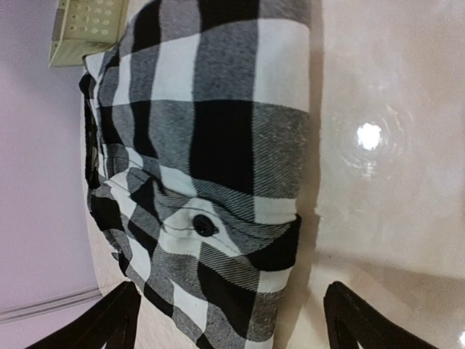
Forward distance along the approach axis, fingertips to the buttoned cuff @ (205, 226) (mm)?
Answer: 41 millimetres
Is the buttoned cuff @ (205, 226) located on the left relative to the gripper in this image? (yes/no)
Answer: Yes
